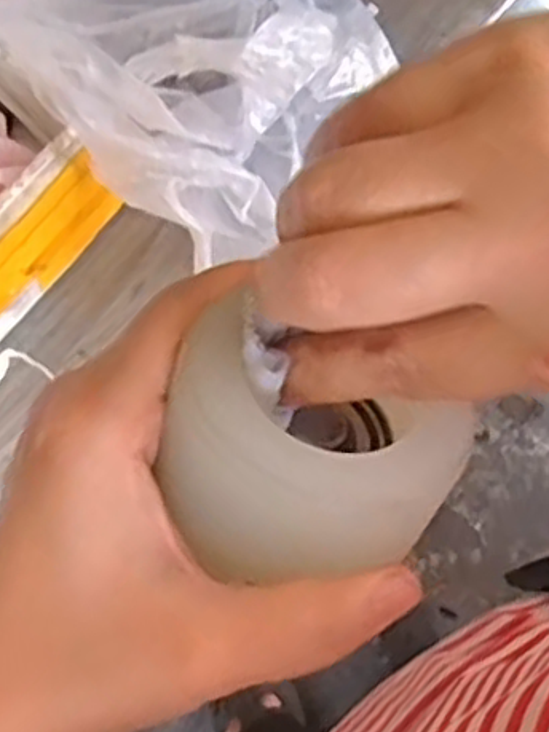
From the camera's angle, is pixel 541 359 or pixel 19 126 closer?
pixel 541 359

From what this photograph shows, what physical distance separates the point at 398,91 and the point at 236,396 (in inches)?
2.78

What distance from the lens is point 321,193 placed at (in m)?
0.176

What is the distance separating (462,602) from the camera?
4.076 feet

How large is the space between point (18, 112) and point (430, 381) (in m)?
0.399

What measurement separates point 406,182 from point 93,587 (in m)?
0.109

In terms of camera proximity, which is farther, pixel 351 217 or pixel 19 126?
pixel 19 126

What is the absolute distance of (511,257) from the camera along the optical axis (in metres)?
0.165

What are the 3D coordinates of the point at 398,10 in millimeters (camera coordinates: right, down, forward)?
(80, -230, 595)

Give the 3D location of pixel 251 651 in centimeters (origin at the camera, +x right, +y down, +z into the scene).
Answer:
(-0.5, 6.1, 20.7)

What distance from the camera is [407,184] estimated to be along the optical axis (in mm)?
170

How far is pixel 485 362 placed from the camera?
0.590 ft

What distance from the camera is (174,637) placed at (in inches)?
8.09

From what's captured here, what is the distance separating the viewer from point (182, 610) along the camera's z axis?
20.7 cm

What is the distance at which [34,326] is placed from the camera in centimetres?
53.8

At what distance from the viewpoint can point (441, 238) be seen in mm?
166

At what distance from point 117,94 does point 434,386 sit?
0.318 metres

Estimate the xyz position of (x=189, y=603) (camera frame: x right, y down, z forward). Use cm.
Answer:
(-1.9, 5.2, 20.8)

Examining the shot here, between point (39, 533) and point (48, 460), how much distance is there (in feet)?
0.053
